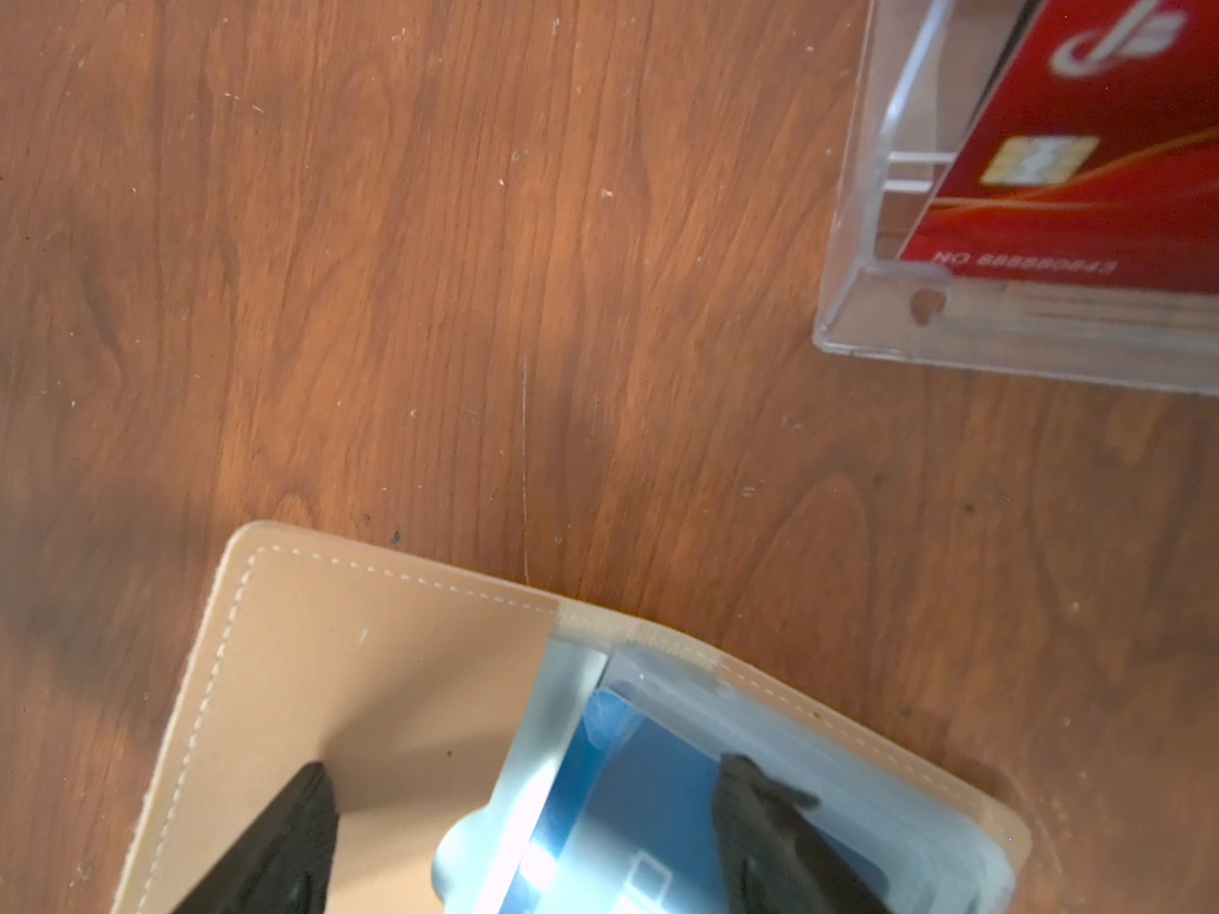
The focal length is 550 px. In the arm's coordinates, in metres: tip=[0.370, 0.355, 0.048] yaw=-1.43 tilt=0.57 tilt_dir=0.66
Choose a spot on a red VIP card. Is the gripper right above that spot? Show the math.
Red VIP card: pixel (1172, 153)
Going straight down, the gripper lands at: (580, 714)
Gap right in the picture ≈ 0.089 m
Gap up in the picture ≈ 0.092 m
Picture right, in the arm's axes = (cos(yaw), sin(yaw)) = (cos(-1.43), sin(-1.43)) = (0.140, -0.990)
Picture up, in the arm's axes = (-sin(yaw), cos(yaw)) = (0.990, 0.140)
Move = gap right · picture right + gap up · picture up = 0.089 · (0.140, -0.990) + 0.092 · (0.990, 0.140) = (0.104, -0.075) m
Target = tip + move = (0.370, 0.355) + (0.104, -0.075) = (0.474, 0.280) m
Distance to move = √(0.104² + (-0.075)²) = 0.128 m
Lined up (within 0.02 m)? 0.128 ≥ 0.02, so no
